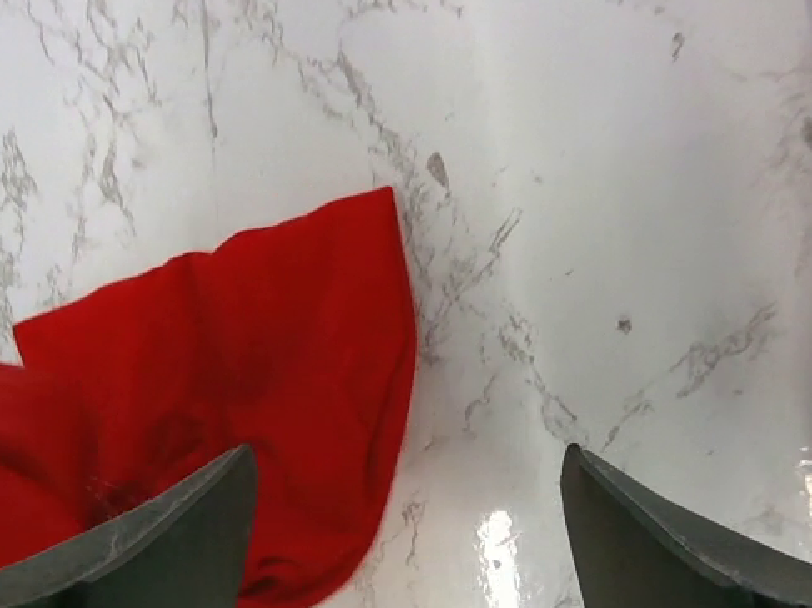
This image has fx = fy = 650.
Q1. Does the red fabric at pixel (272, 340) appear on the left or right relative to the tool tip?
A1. I'd say left.

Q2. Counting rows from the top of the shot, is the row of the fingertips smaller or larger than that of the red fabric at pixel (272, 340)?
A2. The row number is larger for the fingertips.

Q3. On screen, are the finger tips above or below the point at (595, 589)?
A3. In the image, the finger tips are above the point at (595, 589).

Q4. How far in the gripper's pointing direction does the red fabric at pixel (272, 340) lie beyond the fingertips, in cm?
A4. 10.9 cm or so.

